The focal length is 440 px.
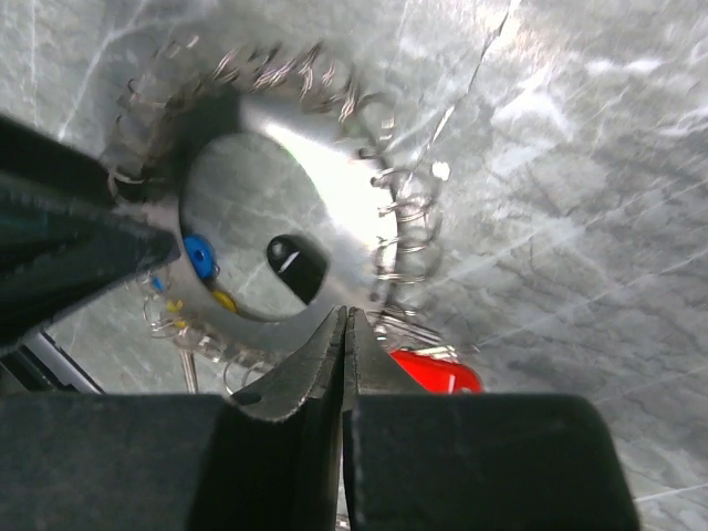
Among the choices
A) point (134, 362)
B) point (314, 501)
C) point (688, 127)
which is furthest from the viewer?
point (134, 362)

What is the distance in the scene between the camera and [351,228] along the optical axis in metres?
0.177

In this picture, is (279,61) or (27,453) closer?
(27,453)

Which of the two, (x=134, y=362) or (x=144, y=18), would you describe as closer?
(x=144, y=18)

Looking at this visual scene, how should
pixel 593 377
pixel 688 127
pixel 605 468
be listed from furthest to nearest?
pixel 593 377
pixel 688 127
pixel 605 468

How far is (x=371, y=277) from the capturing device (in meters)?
0.179

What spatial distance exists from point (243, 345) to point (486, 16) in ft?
0.582

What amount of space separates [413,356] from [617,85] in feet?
0.382

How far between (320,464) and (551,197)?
116mm

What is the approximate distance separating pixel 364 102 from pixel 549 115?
6.4cm

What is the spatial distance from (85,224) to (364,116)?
107 mm

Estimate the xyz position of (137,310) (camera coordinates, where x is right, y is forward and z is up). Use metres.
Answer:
(-0.133, 0.256, -0.028)

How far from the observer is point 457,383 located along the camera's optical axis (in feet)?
0.554

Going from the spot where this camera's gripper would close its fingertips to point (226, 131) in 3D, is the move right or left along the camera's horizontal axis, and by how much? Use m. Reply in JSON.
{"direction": "left", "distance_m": 0.055}

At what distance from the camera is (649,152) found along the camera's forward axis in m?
0.127

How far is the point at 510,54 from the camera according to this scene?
13.6cm

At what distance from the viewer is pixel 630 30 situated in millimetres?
122

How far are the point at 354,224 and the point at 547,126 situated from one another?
7.8 cm

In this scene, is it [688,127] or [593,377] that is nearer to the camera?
[688,127]

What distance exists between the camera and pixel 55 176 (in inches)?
7.73

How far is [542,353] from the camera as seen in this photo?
158 millimetres

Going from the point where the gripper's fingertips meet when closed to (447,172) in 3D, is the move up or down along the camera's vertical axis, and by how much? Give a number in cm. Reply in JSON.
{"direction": "up", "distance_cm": 5.1}

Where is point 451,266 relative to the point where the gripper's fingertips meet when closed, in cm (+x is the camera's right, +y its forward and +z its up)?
(3.9, 1.4, 1.7)

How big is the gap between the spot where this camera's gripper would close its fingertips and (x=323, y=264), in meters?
0.043

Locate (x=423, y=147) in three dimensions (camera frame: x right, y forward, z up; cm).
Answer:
(2.2, 15.6, 4.1)

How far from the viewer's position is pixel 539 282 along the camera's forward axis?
0.151 meters

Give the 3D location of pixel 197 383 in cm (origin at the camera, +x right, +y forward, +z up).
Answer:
(-9.5, 25.0, -6.9)
